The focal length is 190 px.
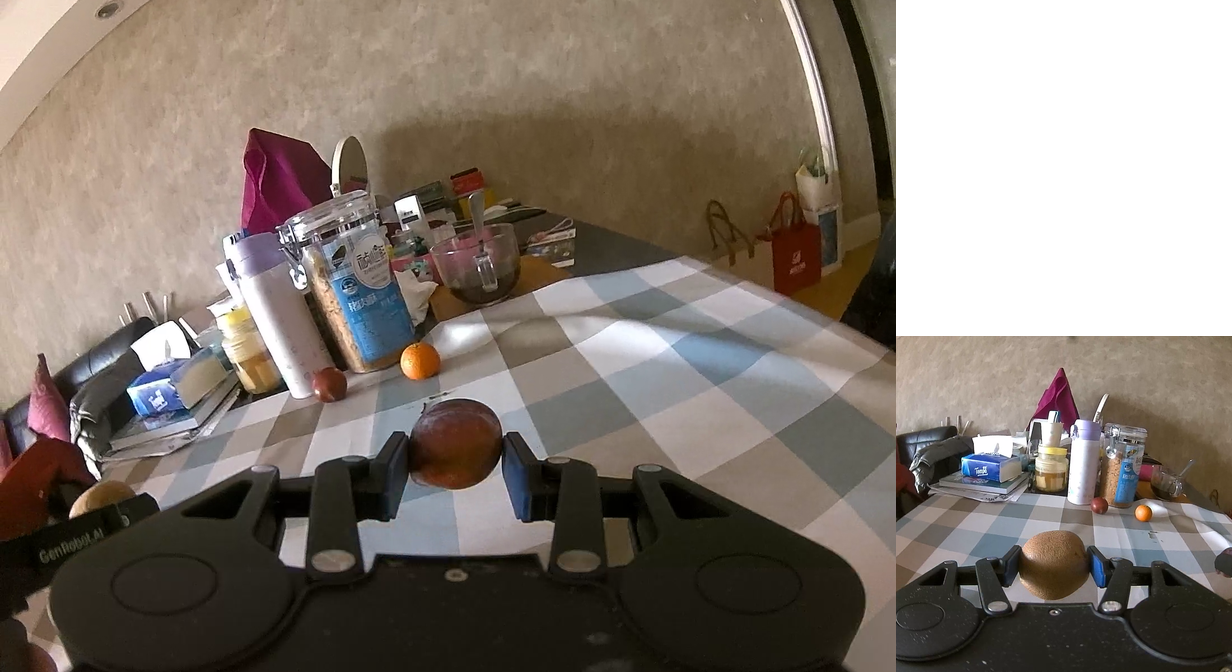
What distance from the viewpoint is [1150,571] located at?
0.293ft

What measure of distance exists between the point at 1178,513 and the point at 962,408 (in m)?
1.801

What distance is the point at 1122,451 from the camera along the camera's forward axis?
38.6 cm

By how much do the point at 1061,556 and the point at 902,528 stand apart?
364 mm

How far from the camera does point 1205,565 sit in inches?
10.32

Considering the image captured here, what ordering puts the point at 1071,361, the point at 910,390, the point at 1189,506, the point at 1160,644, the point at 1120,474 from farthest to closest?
the point at 910,390, the point at 1071,361, the point at 1189,506, the point at 1120,474, the point at 1160,644

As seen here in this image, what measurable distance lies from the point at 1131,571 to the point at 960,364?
6.574ft

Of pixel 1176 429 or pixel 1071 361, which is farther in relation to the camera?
pixel 1176 429

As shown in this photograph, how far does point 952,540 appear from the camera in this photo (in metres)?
0.284

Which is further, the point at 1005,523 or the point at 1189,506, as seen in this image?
the point at 1189,506

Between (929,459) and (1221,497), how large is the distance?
2.319m

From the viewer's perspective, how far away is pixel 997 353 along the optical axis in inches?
47.05

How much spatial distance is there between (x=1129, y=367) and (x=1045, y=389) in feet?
2.306

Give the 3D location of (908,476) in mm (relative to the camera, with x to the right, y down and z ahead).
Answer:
(-477, -86, 446)

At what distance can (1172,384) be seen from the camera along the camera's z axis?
1174mm

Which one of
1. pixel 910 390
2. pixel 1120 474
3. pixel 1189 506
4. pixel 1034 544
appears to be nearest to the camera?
pixel 1034 544

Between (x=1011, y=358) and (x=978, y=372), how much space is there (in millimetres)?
327

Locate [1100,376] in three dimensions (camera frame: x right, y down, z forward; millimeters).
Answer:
(292, -985, 1242)

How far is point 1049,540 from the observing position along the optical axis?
130 millimetres

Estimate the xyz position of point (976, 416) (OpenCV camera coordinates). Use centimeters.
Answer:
(-76.4, -77.3, 145.2)

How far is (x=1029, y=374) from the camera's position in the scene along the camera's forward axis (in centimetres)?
128.0

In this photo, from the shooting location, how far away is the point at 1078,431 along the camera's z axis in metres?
0.384

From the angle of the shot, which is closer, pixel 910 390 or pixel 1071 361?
pixel 1071 361
